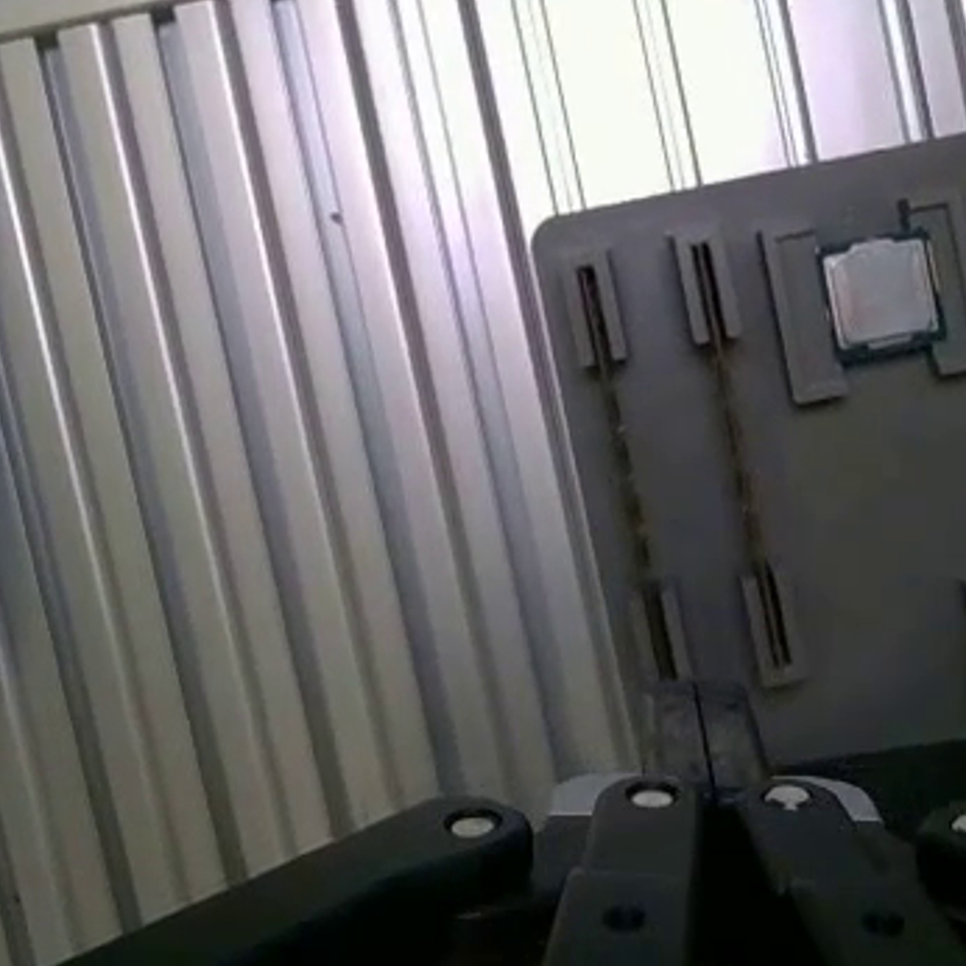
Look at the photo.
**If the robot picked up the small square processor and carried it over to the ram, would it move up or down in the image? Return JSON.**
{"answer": "down"}

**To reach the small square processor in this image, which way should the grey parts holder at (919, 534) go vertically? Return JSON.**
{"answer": "up"}

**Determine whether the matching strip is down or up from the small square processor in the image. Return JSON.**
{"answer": "down"}

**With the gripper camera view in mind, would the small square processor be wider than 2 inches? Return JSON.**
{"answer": false}

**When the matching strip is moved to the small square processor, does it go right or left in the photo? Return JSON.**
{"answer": "right"}

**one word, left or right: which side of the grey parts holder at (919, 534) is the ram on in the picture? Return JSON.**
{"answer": "left"}

